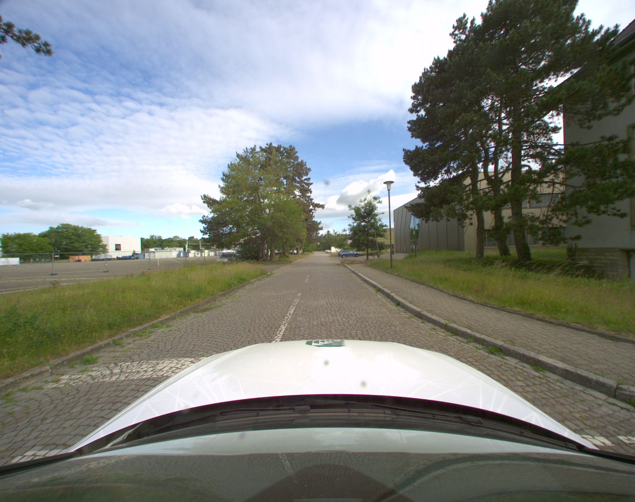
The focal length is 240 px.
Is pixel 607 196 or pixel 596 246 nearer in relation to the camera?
pixel 607 196

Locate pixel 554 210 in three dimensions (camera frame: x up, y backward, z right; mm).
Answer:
(1830, -11193, 10952)

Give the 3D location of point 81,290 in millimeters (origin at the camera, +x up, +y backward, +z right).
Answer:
(-1434, -8493, -8607)

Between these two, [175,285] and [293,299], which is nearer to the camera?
[293,299]

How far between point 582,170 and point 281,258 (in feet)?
104

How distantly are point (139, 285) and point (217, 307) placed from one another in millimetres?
4791

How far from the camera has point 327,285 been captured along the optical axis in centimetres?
1005

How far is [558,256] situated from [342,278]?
18.4 meters

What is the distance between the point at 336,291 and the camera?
347 inches

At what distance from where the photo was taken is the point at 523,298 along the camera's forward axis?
215 inches

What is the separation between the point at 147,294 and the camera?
7.90m

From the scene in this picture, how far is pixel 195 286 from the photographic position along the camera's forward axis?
9.09 metres

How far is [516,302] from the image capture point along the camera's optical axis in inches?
215

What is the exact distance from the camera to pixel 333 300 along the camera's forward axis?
719 centimetres

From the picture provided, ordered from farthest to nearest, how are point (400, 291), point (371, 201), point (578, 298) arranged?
point (371, 201)
point (400, 291)
point (578, 298)

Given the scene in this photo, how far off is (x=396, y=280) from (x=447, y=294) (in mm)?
3473

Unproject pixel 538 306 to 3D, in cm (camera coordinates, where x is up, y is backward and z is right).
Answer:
(-118, -502, 457)

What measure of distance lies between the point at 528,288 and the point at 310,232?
57.5m

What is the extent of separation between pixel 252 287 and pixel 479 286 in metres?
9.23

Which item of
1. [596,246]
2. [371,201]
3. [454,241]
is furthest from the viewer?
[454,241]

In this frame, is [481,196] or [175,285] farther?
[481,196]

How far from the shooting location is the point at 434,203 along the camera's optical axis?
1522 centimetres

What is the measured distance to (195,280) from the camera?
9.24 meters
